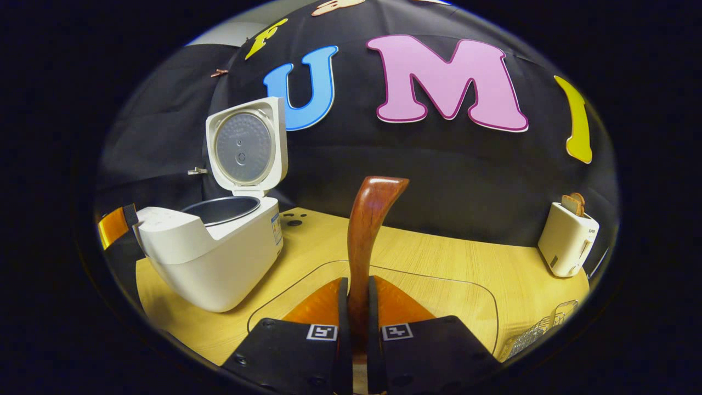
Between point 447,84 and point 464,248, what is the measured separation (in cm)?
46.6

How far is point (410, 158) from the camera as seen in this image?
405 mm

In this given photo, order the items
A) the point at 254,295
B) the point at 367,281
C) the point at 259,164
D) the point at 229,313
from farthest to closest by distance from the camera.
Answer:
the point at 259,164, the point at 254,295, the point at 229,313, the point at 367,281

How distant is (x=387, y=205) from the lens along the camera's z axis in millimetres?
105

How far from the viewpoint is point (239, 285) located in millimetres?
194

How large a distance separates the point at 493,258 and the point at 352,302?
422mm

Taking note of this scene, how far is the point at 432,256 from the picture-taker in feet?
1.243

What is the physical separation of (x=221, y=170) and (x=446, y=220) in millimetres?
614

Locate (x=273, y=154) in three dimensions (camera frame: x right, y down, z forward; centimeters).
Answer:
(-15.5, -10.4, 30.2)

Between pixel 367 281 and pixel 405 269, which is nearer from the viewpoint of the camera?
pixel 367 281

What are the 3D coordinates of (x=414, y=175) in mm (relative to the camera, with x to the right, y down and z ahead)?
(154, -77, 422)

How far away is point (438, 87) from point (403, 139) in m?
0.173

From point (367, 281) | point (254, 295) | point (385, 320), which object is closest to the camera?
point (385, 320)

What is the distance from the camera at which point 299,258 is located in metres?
0.380

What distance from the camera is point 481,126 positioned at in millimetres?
283

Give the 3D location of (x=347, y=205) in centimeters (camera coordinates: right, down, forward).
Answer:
(-2.0, 1.2, 57.1)

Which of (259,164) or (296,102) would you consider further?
(296,102)

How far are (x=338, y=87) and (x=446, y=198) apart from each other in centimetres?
43.8

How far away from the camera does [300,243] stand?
45.0 centimetres

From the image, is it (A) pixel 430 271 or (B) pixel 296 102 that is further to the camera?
(B) pixel 296 102

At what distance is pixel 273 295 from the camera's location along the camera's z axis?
25.1 centimetres

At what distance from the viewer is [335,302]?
98mm

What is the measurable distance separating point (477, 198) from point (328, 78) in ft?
1.751
